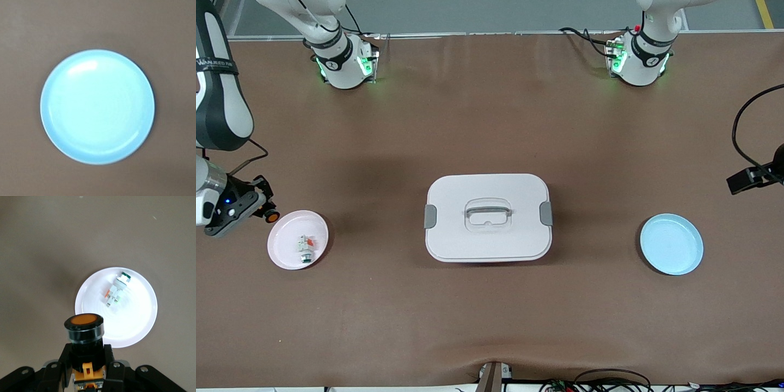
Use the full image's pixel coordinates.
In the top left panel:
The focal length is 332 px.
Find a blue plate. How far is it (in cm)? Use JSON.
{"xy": [97, 107], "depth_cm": 54.7}
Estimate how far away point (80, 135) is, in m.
0.562
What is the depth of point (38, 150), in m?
0.585
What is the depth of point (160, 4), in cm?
50.6
